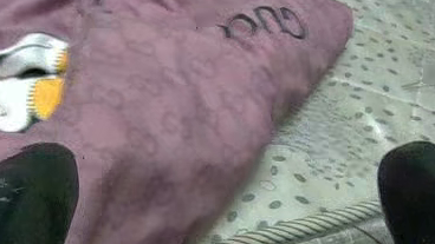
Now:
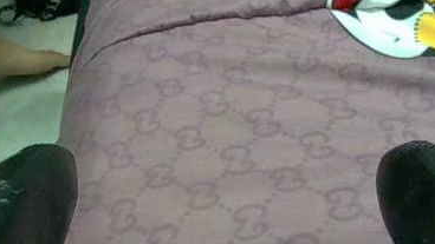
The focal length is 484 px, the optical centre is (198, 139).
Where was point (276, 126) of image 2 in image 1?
out of view
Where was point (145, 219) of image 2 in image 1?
out of view
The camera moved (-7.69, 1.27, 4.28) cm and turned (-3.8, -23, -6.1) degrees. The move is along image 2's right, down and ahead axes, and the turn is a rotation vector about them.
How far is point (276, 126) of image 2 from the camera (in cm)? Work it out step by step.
Same point in image 1: out of view, so can't triangulate
Depth by eye ≈ 21.4 cm
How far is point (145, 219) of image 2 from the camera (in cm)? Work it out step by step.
Same point in image 1: out of view, so can't triangulate
Depth by eye ≈ 19.4 cm
